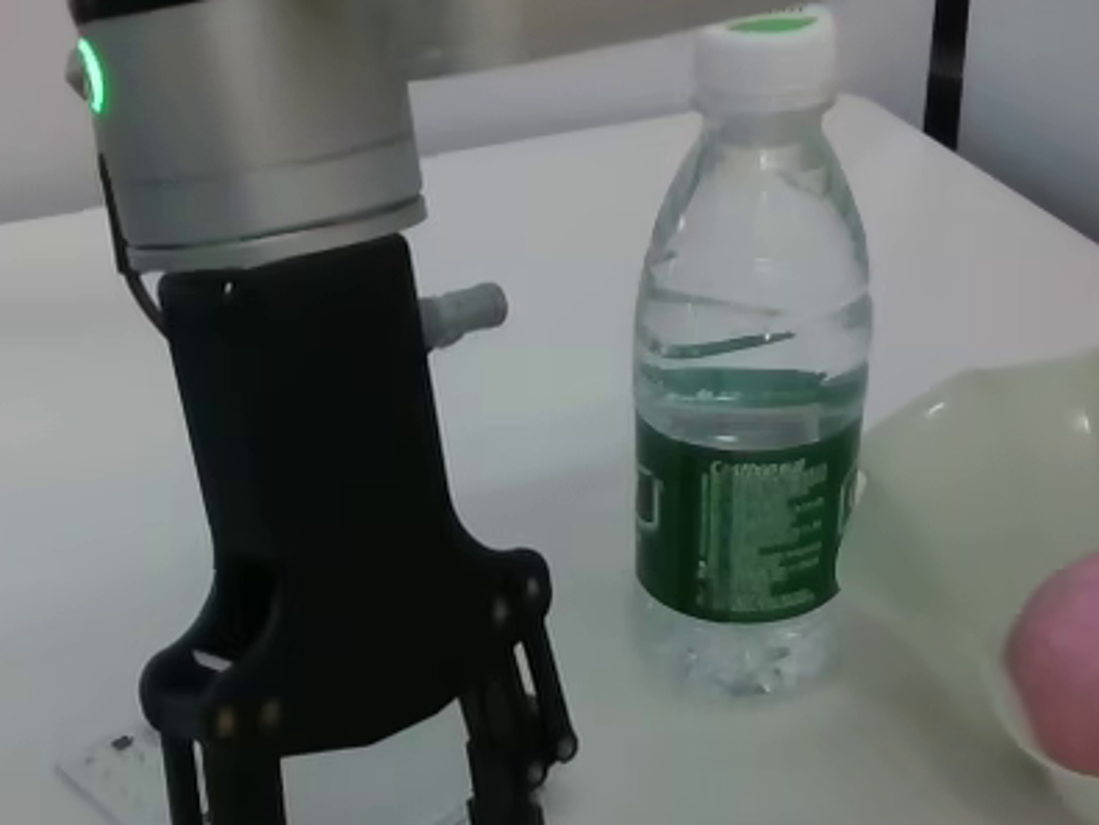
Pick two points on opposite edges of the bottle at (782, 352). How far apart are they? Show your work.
Real span ≈ 5.8 cm
Edge pixels: (634, 352), (870, 352)
Span in pixels = 870 - 634 = 236 px
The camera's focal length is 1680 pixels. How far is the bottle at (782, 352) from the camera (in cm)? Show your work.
Distance from the camera = focal length · real span / span in pixels = 1680 · 5.8 / 236 = 41.3 cm
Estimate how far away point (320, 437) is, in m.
0.310
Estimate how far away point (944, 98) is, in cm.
85.7
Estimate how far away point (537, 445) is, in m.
0.591
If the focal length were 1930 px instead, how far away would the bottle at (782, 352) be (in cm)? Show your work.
Distance from the camera = focal length · real span / span in pixels = 1930 · 5.8 / 236 = 47.4 cm
